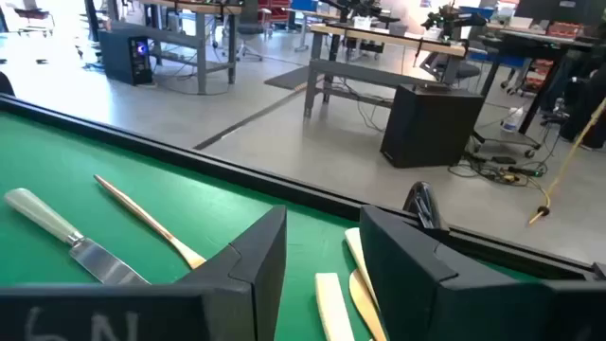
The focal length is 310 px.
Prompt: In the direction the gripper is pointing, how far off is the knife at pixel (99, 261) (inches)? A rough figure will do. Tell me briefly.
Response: Around 4 inches forward.

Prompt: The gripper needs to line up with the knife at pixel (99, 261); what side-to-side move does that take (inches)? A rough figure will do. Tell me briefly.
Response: 7 inches to the left or so.

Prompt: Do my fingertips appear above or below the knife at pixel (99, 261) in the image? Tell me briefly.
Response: In the image, the fingertips are above the knife at pixel (99, 261).

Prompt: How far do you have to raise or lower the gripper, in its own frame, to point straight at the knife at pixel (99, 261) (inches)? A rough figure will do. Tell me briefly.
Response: Shift 4 inches down to line up.

